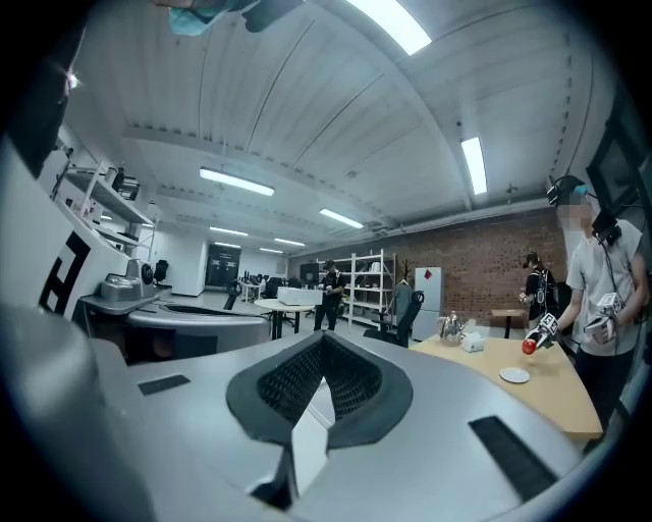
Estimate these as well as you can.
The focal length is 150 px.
Query: Judging from the image, how far is the spot at (289, 134) from the spot at (222, 268) in feet?
Result: 18.6
Query: Give the depth of the spot at (182, 271) relative to the camera. Use feet.
Result: 15.2
Query: Is the spot at (440, 259) or is the spot at (268, 237) the farther one from the camera?
Result: spot at (268, 237)
